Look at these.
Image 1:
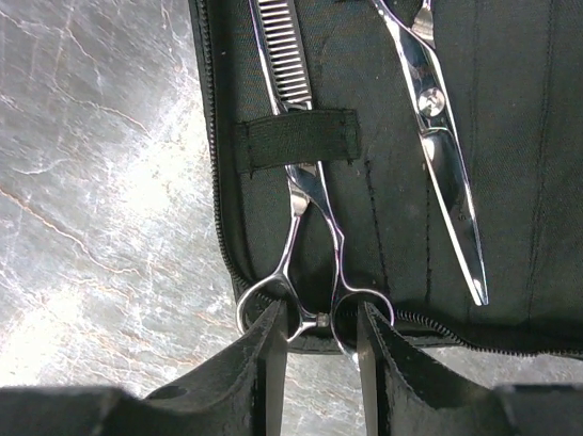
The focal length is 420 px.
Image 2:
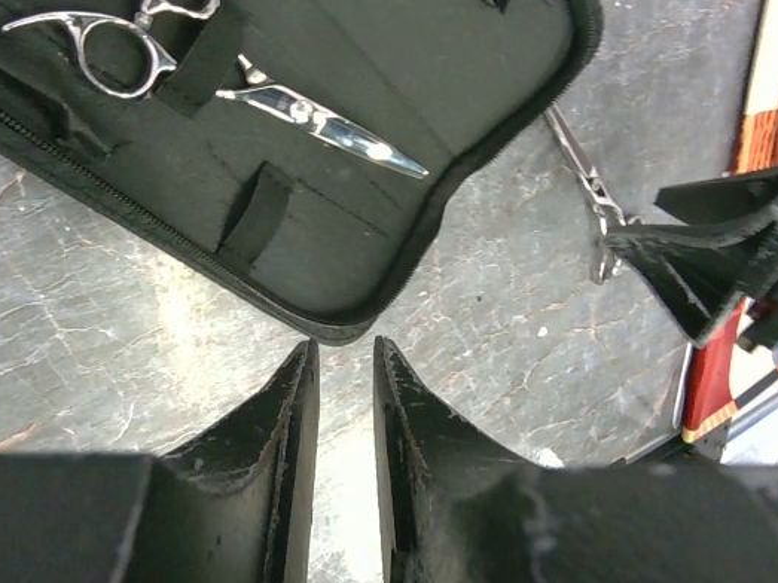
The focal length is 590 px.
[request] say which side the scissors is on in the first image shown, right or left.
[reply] Right.
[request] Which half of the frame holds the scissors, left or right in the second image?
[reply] Left.
